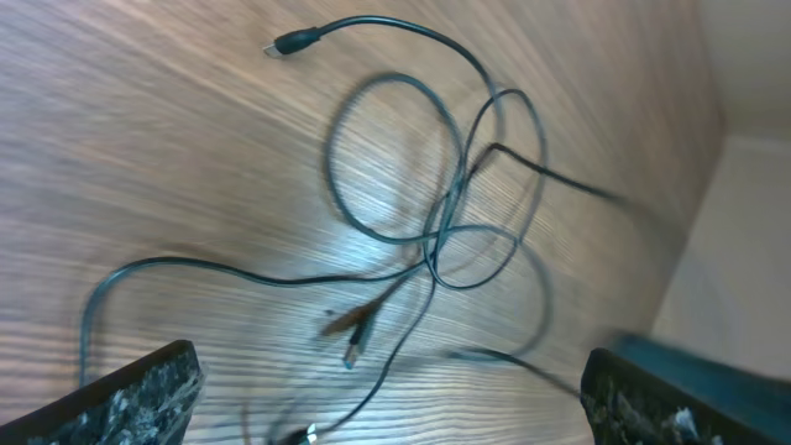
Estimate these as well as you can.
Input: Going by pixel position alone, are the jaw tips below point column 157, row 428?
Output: No.
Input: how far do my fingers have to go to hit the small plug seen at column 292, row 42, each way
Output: Left 5.2 cm, up 6.6 cm and forward 14.9 cm.
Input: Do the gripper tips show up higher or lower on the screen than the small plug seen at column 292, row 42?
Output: Lower.
